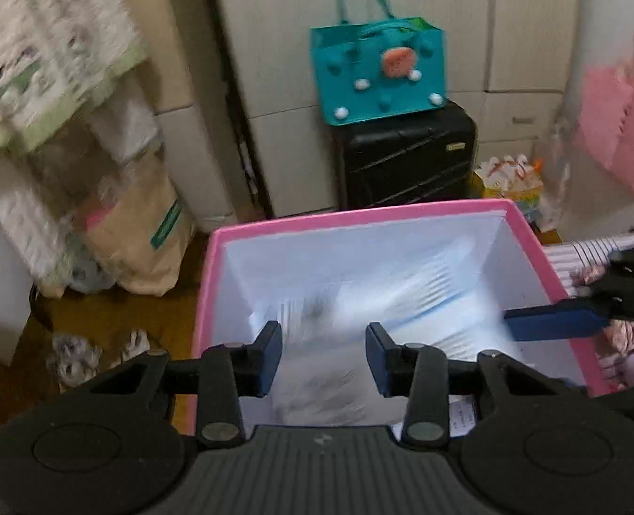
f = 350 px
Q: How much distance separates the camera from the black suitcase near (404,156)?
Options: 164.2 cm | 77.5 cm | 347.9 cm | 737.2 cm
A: 77.5 cm
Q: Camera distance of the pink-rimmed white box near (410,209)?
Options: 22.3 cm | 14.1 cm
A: 22.3 cm
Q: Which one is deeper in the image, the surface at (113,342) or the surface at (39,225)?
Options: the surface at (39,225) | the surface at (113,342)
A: the surface at (113,342)
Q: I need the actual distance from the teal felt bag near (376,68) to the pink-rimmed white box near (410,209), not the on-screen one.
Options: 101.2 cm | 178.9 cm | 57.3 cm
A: 57.3 cm
